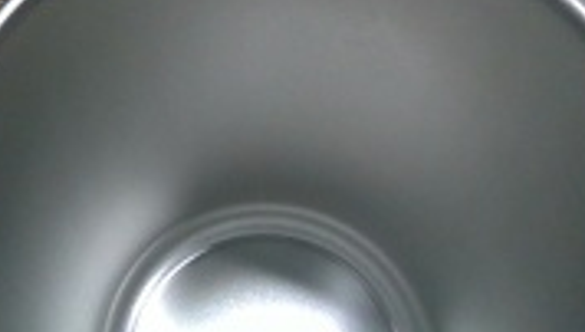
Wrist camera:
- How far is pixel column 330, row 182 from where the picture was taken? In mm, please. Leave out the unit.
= 120
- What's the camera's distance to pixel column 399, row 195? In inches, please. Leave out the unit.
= 4.5
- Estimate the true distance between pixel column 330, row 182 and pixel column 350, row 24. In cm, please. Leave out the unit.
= 2.9
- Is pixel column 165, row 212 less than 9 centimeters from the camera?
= Nope.
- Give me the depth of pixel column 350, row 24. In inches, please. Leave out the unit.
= 4.0
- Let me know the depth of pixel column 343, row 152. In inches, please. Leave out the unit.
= 4.6
